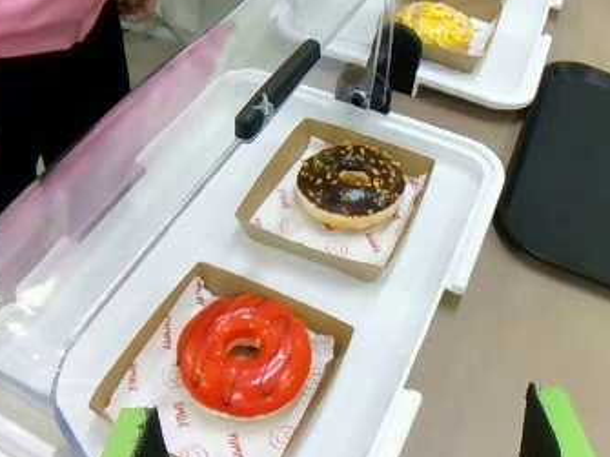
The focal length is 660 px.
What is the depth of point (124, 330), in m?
0.483
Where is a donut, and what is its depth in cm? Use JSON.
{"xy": [243, 350], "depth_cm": 45.5}
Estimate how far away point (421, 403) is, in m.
0.460
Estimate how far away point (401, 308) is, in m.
0.507
